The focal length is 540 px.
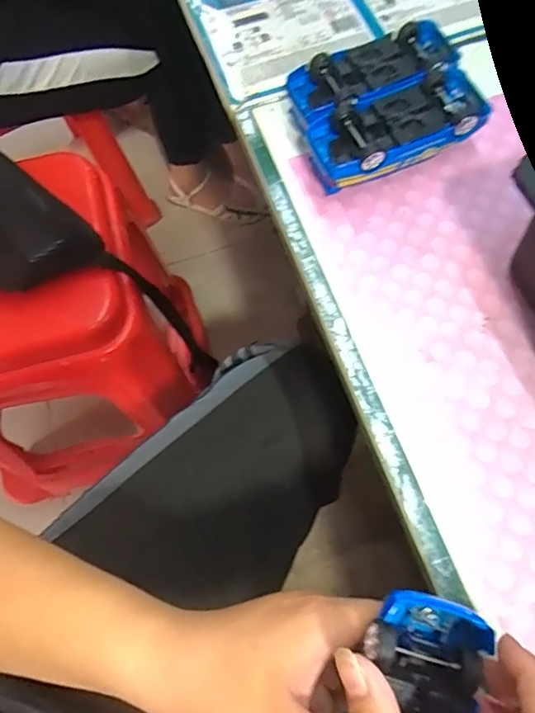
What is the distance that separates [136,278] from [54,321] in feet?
0.394

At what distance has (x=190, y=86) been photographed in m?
1.106

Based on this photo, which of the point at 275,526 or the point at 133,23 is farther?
the point at 133,23

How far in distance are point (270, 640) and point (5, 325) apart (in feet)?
1.625

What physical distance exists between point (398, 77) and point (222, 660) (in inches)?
16.34

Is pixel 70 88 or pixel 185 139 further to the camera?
pixel 185 139

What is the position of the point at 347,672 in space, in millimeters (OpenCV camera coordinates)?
(33, 131, 222)

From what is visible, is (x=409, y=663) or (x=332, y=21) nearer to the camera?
(x=409, y=663)

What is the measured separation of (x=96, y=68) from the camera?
883mm

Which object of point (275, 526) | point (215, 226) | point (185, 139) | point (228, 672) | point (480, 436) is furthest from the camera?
point (215, 226)

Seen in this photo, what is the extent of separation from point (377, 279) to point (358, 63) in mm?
181

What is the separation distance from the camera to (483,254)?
0.395 meters

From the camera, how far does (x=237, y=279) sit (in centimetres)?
123.7

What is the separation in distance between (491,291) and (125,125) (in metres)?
1.422

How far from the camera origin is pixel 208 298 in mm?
1261

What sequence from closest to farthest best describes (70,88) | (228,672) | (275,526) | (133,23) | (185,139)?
(228,672) < (275,526) < (70,88) < (133,23) < (185,139)

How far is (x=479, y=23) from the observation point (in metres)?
0.513

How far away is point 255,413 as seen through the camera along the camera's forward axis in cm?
47.7

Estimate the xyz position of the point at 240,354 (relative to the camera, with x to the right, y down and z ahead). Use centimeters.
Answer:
(-2.8, -0.2, 56.3)

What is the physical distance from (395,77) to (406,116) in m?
0.043

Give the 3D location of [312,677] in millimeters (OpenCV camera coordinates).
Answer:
(21, 151, 252)

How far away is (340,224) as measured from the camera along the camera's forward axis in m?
0.410

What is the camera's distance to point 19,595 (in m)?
0.282
